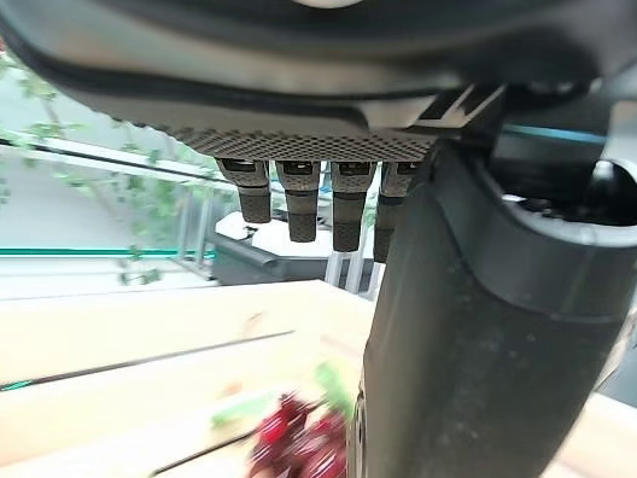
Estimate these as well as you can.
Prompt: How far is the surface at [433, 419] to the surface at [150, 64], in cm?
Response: 7.0 cm.

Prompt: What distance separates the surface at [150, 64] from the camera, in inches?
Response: 2.0 in.

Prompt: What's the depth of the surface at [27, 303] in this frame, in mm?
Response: 252 mm.

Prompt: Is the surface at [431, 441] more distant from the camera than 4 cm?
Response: Yes.

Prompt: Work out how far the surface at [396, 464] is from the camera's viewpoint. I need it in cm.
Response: 7.2 cm.

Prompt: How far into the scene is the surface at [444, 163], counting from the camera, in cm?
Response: 6.2 cm.

